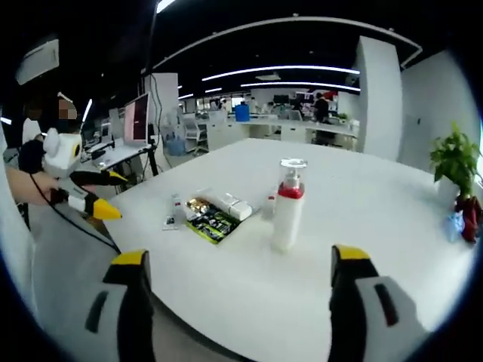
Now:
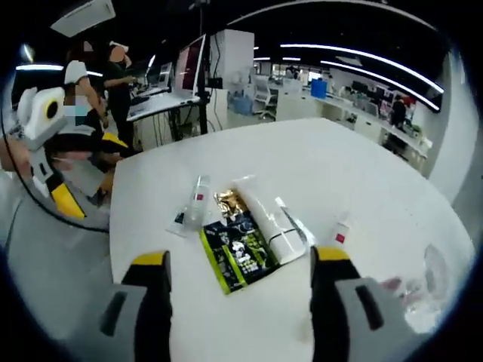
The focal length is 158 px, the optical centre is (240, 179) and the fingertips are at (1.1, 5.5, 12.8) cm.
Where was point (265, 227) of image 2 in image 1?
[224, 205]
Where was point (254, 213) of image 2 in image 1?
[215, 204]
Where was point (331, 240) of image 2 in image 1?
[266, 201]
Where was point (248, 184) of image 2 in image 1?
[206, 190]
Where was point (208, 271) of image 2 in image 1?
[199, 238]
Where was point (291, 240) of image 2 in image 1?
[241, 205]
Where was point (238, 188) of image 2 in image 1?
[200, 196]
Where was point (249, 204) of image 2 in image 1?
[210, 201]
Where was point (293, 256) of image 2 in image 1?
[246, 212]
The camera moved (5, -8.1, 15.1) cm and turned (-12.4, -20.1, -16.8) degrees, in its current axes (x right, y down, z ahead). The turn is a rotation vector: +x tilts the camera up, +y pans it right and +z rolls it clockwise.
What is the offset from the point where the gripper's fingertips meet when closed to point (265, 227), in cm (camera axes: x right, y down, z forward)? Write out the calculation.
Match in image 1: (224, 205)
Lens distortion: small
Without the rotation = (224, 205) rotated by (12.4, 20.1, 16.8) degrees = (278, 173)
Disparity in y = 173 - 227 = -54 px
Pixels from centre = 173 - 179 = -6 px
Depth = (focal length * move down - pixels from centre * move ahead) / disparity = (158 * (-8.1) - (-6) * 15.1) / (-54) = (-1279.8 - (-90.6)) / (-54) = -1189.2 / (-54) = 22.0 cm
Right of the camera: about 3.6 cm
Down from the camera: about 6.9 cm
Offset = (right, down, depth) - fingertips = (3.6, 6.9, 22.0) - (1.1, 5.5, 12.8) = (2.5, 1.4, 9.2) cm
If I closed now, would that point be between the fingertips? no
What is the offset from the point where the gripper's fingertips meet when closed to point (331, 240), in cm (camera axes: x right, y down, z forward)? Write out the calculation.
Match in image 1: (266, 201)
Lens distortion: too large to triangulate
Estimated depth: about 19.1 cm
Right of the camera: about 13.4 cm
Down from the camera: about 8.8 cm
Offset = (right, down, depth) - fingertips = (13.4, 8.8, 19.1) - (1.1, 5.5, 12.8) = (12.3, 3.3, 6.3) cm
If I closed now, would that point be between the fingertips? no
